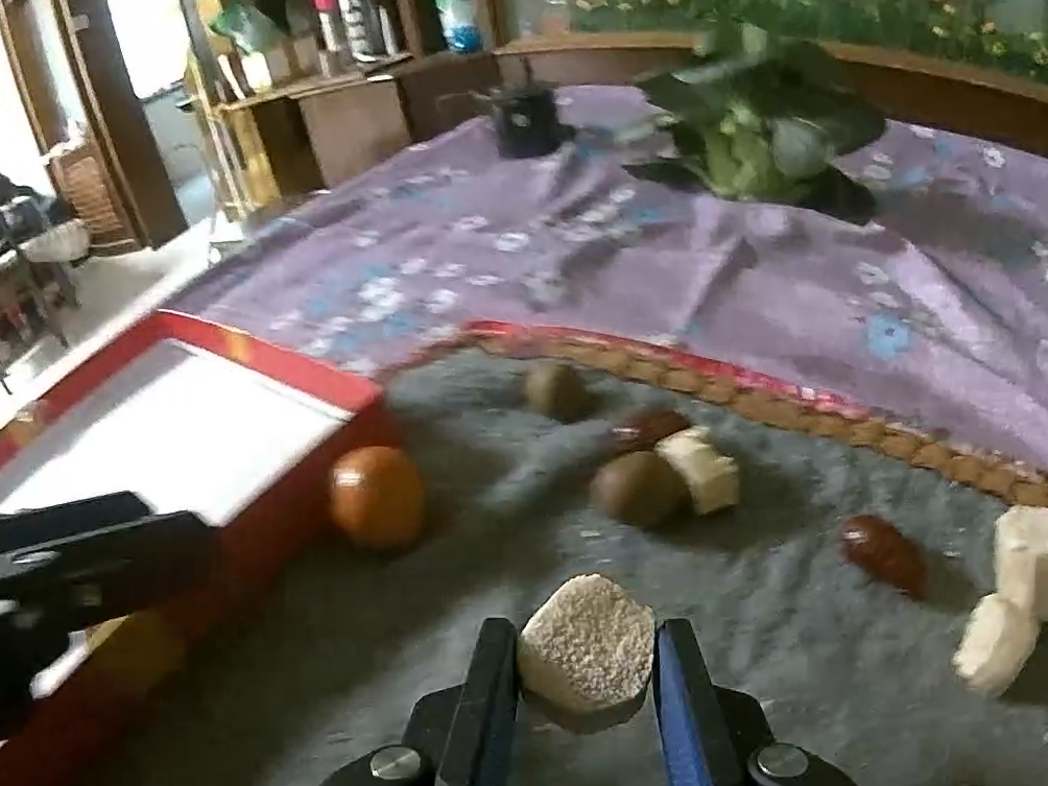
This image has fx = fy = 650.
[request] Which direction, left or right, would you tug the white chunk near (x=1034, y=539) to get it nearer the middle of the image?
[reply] left
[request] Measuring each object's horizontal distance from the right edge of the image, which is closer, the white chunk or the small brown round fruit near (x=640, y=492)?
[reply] the white chunk
